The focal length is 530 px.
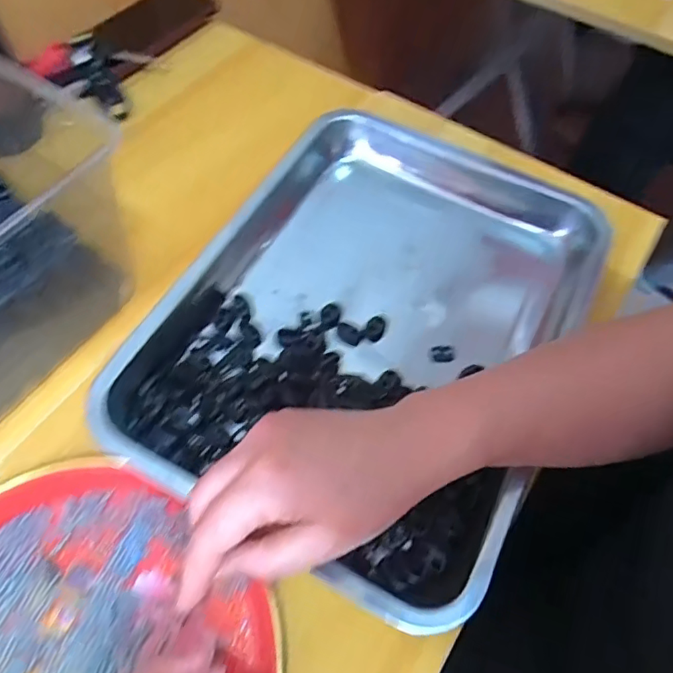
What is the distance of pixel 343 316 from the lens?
1.373ft

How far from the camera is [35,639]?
0.301 m

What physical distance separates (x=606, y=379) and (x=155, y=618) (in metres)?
0.287

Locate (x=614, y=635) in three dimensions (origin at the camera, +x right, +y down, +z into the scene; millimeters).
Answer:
(151, 162, 294)

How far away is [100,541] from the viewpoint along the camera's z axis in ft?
1.082

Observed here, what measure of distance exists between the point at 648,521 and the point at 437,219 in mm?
292

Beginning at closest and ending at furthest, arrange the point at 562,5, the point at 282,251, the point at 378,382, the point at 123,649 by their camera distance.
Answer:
the point at 123,649
the point at 378,382
the point at 282,251
the point at 562,5

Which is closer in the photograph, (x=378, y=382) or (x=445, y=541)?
(x=445, y=541)

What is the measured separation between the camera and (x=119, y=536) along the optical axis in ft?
1.080

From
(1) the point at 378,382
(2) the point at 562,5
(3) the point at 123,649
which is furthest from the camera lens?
(2) the point at 562,5

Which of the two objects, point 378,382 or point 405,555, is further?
point 378,382

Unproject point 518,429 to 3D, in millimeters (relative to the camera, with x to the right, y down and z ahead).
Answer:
(94, 48, 277)

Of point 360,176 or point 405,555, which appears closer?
point 405,555

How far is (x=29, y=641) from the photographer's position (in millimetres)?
300

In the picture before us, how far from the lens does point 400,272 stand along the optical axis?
17.83 inches

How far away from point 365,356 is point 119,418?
17.8cm

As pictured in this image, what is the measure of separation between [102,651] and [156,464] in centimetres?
10.4

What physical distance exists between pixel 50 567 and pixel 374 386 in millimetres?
234

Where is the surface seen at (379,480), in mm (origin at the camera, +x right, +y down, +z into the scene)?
(20, 66, 245)

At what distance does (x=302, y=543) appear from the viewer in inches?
9.31

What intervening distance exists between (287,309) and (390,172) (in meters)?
0.177

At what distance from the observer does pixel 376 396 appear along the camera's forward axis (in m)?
0.377

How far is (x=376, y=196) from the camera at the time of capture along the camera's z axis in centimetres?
50.1
